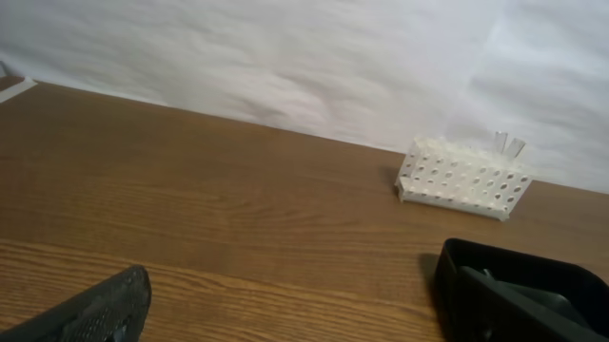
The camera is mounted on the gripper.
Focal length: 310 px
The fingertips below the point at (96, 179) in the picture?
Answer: Yes.
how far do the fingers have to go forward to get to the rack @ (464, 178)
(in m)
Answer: ~0.353 m.
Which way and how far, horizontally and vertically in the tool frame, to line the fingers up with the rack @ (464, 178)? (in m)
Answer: Right by 0.228 m, then down by 0.141 m.
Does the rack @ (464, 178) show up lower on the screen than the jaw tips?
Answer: No.
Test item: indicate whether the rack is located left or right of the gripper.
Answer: Right.
